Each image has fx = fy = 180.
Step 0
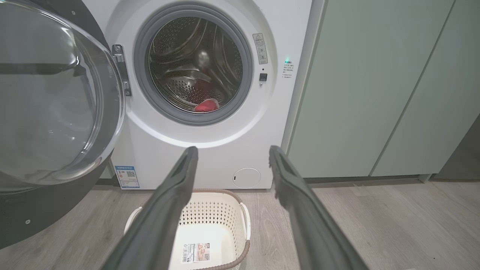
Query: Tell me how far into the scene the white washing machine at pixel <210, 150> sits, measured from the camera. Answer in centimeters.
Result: Roughly 66.8 centimeters.
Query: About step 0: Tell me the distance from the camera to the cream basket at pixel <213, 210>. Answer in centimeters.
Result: Roughly 62.4 centimeters.
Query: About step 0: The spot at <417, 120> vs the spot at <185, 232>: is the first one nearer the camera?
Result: Nope.
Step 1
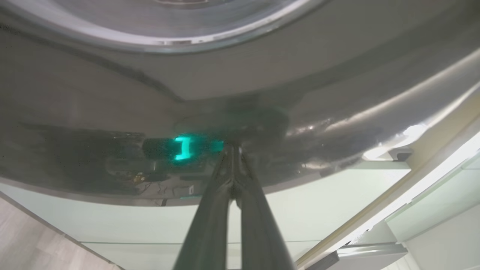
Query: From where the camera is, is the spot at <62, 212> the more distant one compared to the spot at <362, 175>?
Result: Yep.
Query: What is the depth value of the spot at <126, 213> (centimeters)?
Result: Roughly 43.3 centimeters.
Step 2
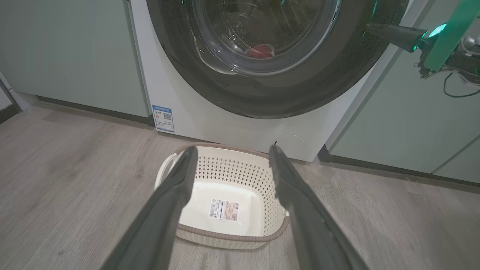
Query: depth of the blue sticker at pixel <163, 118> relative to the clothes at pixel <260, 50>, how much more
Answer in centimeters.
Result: Roughly 19.6 centimeters.
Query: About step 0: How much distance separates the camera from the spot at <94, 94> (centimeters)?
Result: Roughly 38.3 centimeters.
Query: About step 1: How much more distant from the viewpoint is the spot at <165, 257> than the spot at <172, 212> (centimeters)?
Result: Roughly 29.1 centimeters.
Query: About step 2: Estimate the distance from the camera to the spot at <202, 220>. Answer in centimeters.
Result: Roughly 51.2 centimeters.
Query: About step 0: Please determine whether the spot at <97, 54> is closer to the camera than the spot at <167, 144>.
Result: Yep.
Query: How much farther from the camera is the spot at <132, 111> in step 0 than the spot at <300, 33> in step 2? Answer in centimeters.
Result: 16.2 centimeters.
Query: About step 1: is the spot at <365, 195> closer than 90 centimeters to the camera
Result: Yep.
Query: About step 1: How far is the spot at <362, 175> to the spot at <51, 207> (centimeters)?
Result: Roughly 70.2 centimeters.
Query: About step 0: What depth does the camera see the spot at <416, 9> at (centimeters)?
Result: Roughly 51.2 centimeters.
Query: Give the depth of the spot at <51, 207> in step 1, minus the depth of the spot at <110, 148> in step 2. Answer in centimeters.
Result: -25.1 centimeters.
